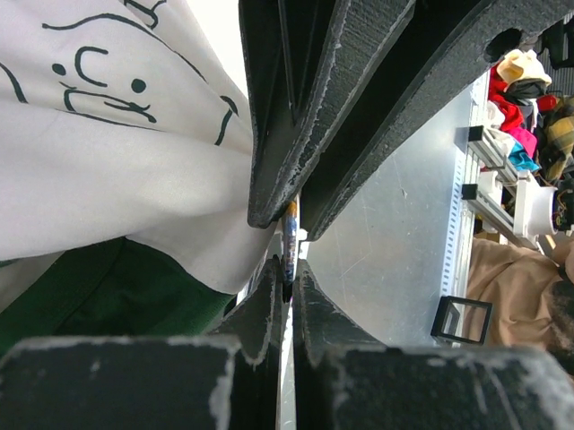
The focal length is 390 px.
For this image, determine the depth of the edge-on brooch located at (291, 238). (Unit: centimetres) 11.5 centimetres
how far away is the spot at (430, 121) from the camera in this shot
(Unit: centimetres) 59.3 centimetres
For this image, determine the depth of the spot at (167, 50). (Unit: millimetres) 255 millimetres
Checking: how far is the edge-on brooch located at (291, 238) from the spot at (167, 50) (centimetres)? 19.8 centimetres
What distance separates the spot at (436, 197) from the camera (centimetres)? 61.0 centimetres
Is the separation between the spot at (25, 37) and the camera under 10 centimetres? No
